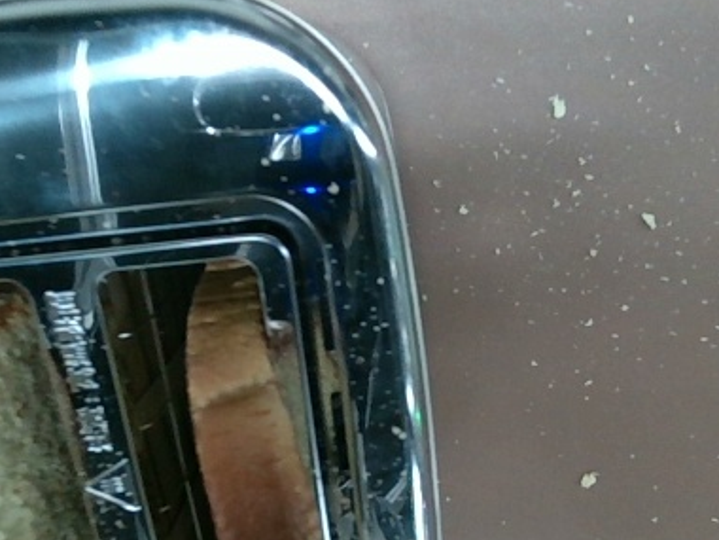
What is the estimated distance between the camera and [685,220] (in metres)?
0.333

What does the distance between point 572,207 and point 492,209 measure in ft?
0.115

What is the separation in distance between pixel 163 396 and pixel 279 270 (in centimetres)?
5.3

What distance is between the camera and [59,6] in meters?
0.145

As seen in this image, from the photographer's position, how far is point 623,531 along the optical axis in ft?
1.236

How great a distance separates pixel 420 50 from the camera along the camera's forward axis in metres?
0.317

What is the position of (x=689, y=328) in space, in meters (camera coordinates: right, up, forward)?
(0.155, -0.028, 0.347)

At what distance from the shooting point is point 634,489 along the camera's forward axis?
1.214 feet

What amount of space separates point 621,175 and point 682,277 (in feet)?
0.186

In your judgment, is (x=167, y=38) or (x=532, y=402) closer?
(x=167, y=38)

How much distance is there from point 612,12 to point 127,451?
0.850ft

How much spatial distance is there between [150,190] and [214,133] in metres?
0.018

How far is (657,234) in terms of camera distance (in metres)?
0.335

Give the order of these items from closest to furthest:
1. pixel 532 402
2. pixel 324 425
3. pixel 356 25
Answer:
pixel 324 425
pixel 356 25
pixel 532 402

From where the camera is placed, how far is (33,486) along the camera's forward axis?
0.178m

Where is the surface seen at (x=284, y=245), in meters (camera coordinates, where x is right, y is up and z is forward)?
(-0.015, 0.005, 0.152)

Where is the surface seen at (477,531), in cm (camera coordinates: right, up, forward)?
(6.3, -13.8, 37.8)

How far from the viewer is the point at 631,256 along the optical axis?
1.110 ft

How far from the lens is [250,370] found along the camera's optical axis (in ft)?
0.479

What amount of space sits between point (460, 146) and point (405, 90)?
0.111 feet

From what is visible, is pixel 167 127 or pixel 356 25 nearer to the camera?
pixel 167 127

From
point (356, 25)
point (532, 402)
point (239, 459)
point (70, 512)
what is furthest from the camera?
point (532, 402)
